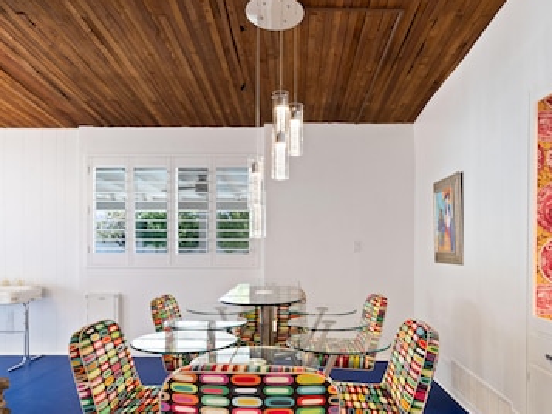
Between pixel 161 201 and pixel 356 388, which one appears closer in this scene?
pixel 356 388

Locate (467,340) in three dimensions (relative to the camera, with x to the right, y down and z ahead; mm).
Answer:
(1502, 1050, 3289)

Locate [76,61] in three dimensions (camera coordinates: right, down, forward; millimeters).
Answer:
(-1520, -1105, 3482)

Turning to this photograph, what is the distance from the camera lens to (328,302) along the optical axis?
16.3ft

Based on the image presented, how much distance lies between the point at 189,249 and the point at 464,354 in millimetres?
3197

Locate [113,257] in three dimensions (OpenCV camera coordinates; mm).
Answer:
(-1906, 608, 5181)

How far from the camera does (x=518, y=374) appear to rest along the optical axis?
8.00ft

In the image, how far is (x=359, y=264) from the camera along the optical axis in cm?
500

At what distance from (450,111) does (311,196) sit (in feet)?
6.14

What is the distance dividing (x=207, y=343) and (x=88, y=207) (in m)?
3.57

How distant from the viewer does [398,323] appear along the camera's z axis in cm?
492

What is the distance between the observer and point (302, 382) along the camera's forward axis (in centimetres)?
126

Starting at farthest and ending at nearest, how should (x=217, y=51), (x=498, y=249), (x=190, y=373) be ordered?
1. (x=217, y=51)
2. (x=498, y=249)
3. (x=190, y=373)

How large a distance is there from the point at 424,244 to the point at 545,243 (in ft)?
7.74

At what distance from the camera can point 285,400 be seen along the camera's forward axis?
4.17 feet

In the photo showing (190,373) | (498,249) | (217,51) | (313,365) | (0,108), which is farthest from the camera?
(0,108)

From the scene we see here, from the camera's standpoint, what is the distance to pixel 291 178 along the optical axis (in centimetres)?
513

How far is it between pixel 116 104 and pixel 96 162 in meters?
1.05

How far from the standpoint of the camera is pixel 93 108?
464 centimetres

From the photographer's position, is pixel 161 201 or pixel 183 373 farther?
pixel 161 201

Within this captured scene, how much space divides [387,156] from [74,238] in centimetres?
381

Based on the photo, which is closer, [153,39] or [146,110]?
[153,39]

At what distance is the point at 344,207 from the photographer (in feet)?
16.7
